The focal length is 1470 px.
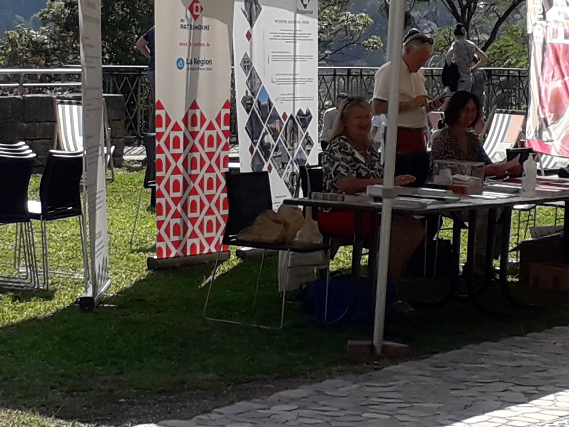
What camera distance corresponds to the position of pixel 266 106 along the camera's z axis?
405 inches

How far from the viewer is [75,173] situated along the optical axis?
9353mm

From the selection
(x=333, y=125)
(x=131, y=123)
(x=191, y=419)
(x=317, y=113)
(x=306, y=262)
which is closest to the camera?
(x=191, y=419)

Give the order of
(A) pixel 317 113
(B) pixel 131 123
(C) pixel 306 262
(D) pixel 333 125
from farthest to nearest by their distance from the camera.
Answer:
(B) pixel 131 123, (D) pixel 333 125, (A) pixel 317 113, (C) pixel 306 262

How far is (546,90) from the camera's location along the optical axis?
13309 mm

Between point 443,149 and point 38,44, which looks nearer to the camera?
point 443,149

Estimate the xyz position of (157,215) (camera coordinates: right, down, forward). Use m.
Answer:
(-0.85, 0.01, 9.81)

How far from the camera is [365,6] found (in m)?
54.9

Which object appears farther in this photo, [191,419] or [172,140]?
[172,140]

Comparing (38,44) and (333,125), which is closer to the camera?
(333,125)

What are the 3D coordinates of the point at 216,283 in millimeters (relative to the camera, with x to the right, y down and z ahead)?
(-447, 455, 9670)

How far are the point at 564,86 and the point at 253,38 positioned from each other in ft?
12.9

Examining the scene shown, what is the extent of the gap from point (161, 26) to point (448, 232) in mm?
3842

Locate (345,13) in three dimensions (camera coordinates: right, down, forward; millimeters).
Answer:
(1619, -5284, 38656)

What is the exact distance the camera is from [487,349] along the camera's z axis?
25.5 feet

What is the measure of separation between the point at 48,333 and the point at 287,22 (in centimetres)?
348

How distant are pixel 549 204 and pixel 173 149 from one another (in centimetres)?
253

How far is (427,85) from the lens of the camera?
21648 mm

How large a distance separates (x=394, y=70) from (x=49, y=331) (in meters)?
2.36

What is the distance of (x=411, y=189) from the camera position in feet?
27.9

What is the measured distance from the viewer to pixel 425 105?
32.5 ft

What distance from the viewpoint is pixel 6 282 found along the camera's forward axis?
933cm

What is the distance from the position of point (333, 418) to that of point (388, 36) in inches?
81.5
